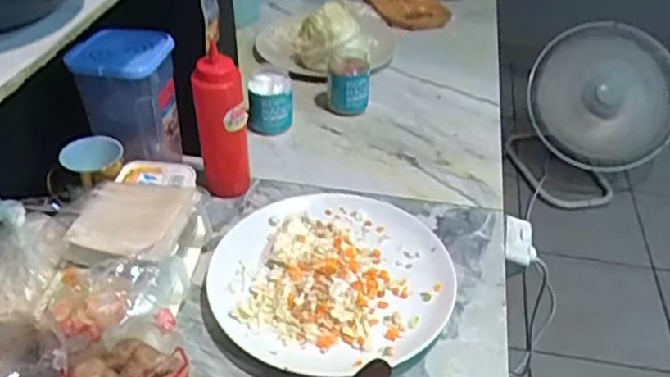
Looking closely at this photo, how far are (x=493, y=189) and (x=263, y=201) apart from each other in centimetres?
31.4

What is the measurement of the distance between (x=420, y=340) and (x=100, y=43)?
1.657ft

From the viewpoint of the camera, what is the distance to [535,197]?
7.611 feet

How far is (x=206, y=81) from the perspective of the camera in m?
0.747

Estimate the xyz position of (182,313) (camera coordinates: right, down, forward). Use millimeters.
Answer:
(-167, 137, 707)

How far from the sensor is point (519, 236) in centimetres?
100.5

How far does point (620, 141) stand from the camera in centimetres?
244.4

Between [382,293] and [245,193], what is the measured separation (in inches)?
10.14

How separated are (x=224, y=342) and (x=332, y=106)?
46.9cm

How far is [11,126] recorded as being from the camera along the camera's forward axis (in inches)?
29.27

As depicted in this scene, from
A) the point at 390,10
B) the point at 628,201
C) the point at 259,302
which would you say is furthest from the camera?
the point at 628,201

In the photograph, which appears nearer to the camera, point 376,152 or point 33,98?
point 33,98

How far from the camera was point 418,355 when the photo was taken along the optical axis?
658 millimetres

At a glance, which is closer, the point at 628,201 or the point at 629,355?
the point at 629,355

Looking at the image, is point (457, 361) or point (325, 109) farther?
point (325, 109)

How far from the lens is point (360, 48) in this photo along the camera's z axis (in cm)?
106.4

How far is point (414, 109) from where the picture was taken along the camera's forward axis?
3.484 ft

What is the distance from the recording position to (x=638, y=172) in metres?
2.352

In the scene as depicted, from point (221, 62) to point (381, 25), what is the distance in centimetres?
58.8

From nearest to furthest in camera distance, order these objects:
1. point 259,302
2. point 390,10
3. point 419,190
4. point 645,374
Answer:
point 259,302 < point 419,190 < point 390,10 < point 645,374

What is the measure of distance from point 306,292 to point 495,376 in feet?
0.690

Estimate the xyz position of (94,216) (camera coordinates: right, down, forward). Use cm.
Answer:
(-23.6, 2.8, 63.3)

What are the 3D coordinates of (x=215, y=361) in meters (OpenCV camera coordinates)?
(-0.122, 0.176, 0.657)
